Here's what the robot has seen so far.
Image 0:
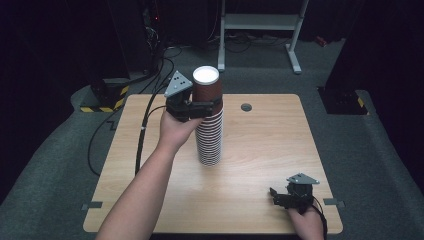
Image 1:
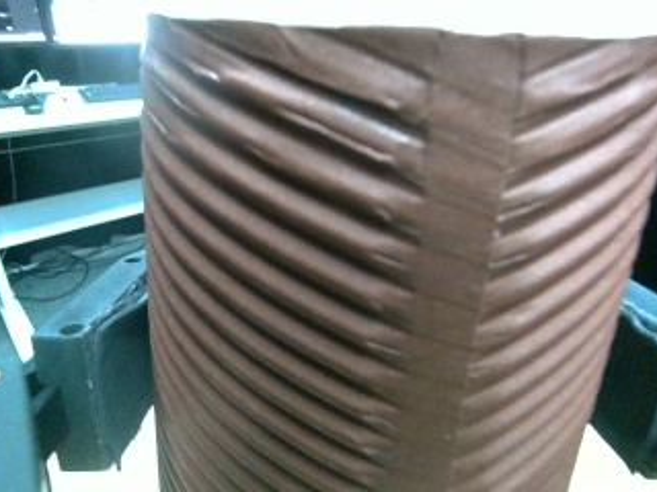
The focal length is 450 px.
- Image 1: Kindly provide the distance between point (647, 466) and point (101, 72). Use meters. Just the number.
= 1.96
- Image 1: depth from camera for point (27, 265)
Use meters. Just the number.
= 1.81
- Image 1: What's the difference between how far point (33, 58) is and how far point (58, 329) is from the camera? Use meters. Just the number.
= 1.45
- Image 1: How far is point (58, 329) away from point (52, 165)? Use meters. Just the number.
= 1.88
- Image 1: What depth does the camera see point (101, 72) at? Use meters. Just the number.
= 1.66
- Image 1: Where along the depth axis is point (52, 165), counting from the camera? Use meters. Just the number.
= 1.62
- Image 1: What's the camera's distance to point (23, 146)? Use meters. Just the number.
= 1.54
